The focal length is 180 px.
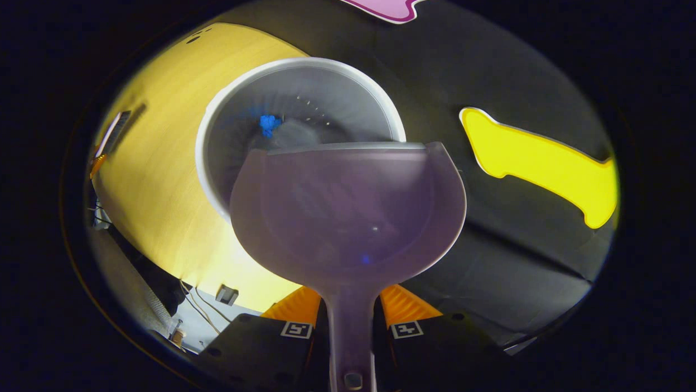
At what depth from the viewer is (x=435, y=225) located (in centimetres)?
14.6

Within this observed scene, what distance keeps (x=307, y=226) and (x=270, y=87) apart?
0.551 ft

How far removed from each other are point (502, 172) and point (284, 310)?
1.102ft

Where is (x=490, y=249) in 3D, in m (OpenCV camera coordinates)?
(0.435, 0.181, 0.391)

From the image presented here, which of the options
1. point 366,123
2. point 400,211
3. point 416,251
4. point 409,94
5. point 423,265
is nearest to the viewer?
point 423,265

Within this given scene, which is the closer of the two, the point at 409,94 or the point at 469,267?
the point at 409,94

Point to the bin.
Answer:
(216, 163)

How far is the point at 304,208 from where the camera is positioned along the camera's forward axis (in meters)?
0.17

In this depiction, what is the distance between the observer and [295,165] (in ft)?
0.57

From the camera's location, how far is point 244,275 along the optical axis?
37.2cm

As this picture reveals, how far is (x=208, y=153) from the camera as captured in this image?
122mm

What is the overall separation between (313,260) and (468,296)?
0.64 metres

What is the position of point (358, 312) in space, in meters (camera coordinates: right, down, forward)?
(0.006, 0.078, 0.084)

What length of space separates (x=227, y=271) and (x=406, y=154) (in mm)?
495

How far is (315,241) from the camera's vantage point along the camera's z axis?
159 millimetres

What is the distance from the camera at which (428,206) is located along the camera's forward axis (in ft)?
0.53

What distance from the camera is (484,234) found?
1.328ft

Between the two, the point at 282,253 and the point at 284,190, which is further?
the point at 284,190
